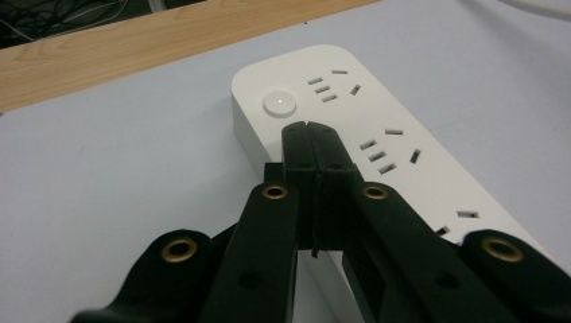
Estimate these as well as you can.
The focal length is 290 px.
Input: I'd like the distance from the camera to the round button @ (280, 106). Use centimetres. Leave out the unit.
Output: 13
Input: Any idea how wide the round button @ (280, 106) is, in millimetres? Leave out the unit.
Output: 14
